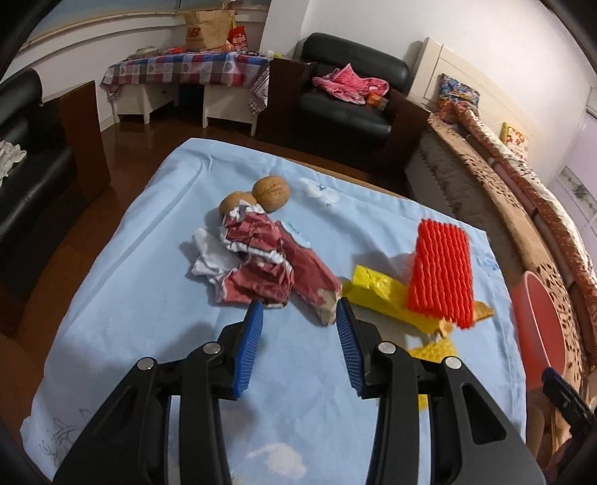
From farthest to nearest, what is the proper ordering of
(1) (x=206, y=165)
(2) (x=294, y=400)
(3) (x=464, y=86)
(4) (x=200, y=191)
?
(3) (x=464, y=86), (1) (x=206, y=165), (4) (x=200, y=191), (2) (x=294, y=400)

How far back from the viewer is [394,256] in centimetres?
23.5

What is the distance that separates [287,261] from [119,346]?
0.469ft

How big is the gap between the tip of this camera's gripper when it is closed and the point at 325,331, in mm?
54

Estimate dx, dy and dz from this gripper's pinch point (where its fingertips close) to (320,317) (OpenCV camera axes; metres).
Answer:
(0.016, 0.020, 0.040)

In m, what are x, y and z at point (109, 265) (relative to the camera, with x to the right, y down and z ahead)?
(-0.163, 0.017, 0.147)

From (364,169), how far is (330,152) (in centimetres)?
23.2

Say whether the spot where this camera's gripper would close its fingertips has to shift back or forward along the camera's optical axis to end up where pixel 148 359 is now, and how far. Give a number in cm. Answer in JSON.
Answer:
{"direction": "back", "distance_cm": 6.7}

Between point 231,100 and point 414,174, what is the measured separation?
1162mm

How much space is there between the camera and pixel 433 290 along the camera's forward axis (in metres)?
0.15

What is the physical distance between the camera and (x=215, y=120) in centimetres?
135.8

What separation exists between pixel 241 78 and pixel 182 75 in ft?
1.30

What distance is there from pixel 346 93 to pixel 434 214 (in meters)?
1.18

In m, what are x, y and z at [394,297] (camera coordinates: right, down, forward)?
(0.075, 0.041, 0.168)

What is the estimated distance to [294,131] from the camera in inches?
46.95

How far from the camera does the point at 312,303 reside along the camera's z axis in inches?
6.77

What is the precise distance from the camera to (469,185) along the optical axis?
67.6cm

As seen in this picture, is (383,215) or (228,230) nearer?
(228,230)

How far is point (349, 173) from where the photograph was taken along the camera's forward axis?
1247mm

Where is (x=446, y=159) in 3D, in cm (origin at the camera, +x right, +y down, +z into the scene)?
(67.4, -40.0, 84.2)

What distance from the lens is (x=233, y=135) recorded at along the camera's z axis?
128.5 centimetres

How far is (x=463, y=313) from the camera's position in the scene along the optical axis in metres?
0.14

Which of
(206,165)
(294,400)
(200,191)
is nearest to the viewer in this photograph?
(294,400)

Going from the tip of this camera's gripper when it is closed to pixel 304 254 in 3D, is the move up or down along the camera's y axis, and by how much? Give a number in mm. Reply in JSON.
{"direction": "up", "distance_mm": 28}

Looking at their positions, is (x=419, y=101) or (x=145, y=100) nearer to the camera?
(x=145, y=100)

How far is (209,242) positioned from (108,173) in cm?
112.3

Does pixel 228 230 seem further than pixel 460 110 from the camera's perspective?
No
